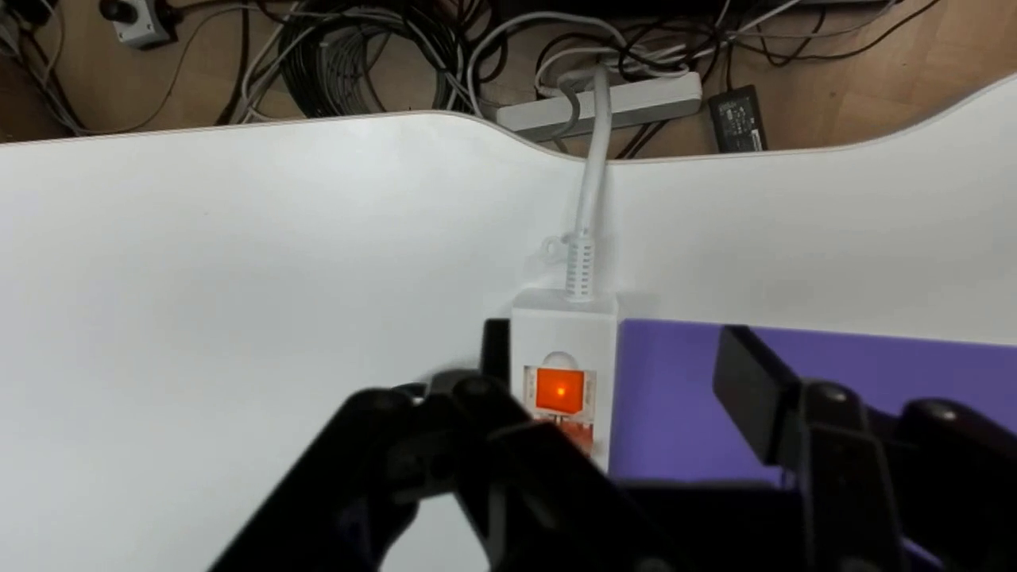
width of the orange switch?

approx. 0.021 metres

